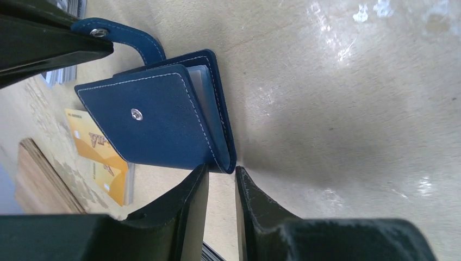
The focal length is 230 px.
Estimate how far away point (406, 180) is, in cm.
11.0
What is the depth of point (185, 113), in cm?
13.3
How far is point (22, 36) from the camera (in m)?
0.101
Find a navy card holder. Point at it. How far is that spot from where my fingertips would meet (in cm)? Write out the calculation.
Where the fingertips would meet: at (221, 171), depth ≈ 14.8 cm
Navy card holder: at (156, 107), depth ≈ 13.9 cm
Forward = object depth - fingertip depth = 13.9 - 14.8 = -0.9 cm
Right of the fingertips ≈ -3.8 cm
Down from the fingertips ≈ -3.9 cm
Straight-line distance = √(forward² + right² + down²) = √((-0.9)² + (-3.8)² + (-3.9)²) = 5.5 cm
